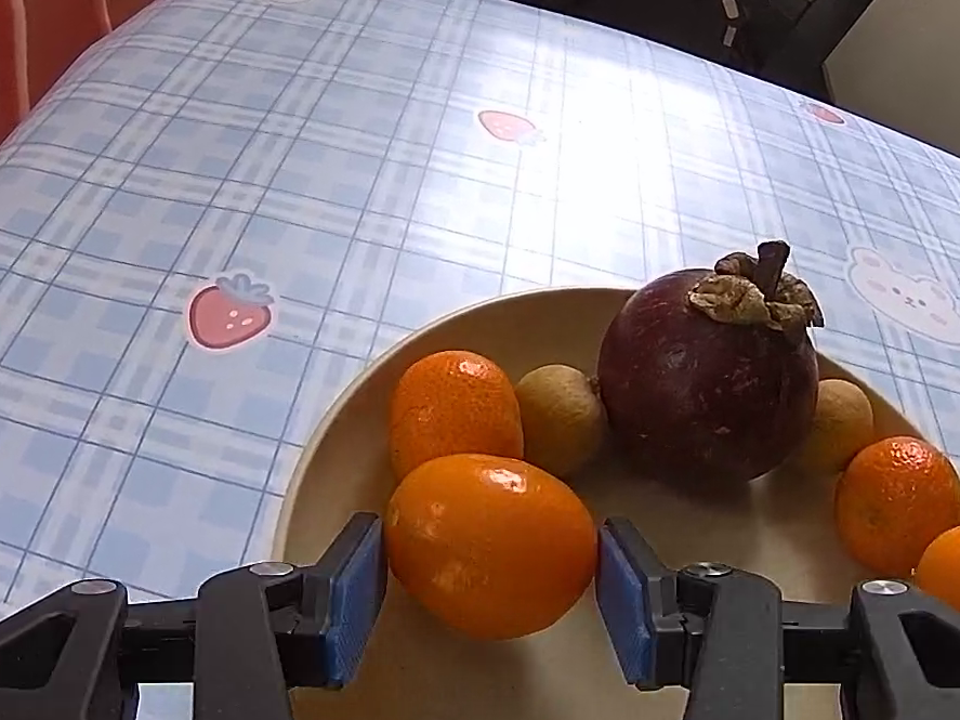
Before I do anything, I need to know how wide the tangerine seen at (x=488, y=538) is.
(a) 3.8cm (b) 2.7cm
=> a
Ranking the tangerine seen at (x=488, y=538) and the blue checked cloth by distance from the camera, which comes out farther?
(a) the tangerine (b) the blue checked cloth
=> b
